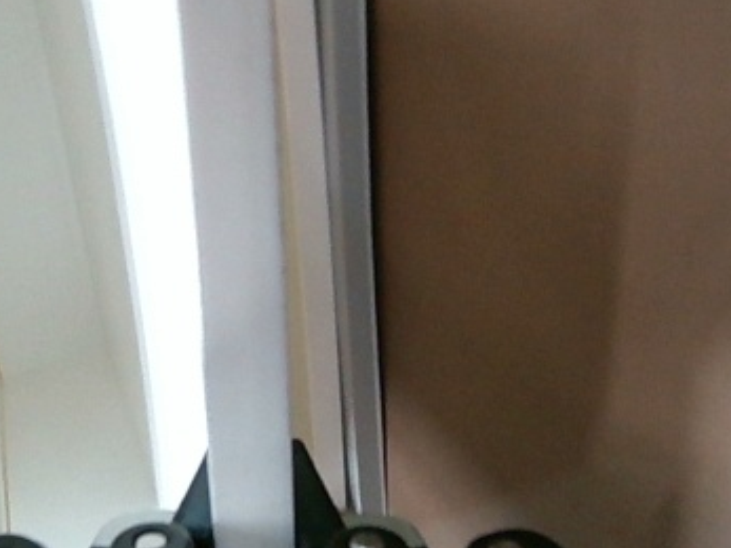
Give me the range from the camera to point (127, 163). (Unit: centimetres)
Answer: That's 19.0 centimetres.
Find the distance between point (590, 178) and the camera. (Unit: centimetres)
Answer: 17.3 centimetres, roughly.
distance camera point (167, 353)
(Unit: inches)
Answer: Around 7.0 inches.
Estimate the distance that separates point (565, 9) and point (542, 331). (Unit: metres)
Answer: 0.078 metres
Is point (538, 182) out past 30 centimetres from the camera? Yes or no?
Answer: no
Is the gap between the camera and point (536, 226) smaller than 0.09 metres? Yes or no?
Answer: no
